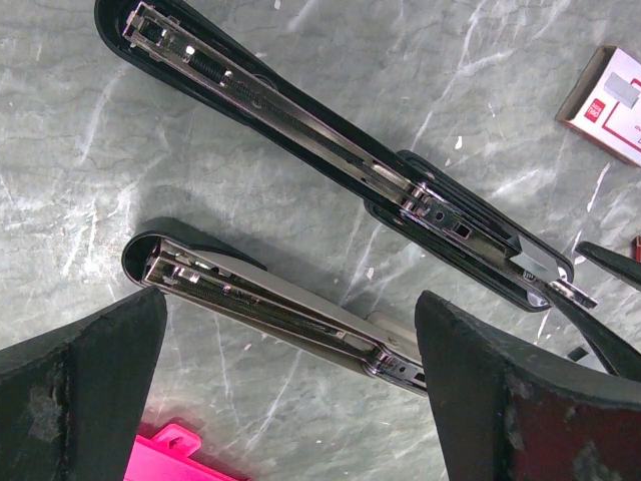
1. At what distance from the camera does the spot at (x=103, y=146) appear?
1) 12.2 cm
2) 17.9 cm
2
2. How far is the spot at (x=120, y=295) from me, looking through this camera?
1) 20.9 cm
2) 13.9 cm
1
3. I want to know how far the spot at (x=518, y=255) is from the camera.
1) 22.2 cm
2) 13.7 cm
1
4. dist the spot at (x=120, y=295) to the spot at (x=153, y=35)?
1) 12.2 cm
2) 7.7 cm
1
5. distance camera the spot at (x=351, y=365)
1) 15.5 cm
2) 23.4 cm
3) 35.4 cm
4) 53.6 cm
2
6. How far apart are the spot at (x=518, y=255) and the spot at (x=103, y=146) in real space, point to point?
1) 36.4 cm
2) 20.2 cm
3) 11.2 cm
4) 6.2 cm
2
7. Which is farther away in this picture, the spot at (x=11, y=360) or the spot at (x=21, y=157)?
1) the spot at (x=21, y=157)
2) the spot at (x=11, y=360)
1
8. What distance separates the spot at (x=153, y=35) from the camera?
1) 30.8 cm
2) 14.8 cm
2
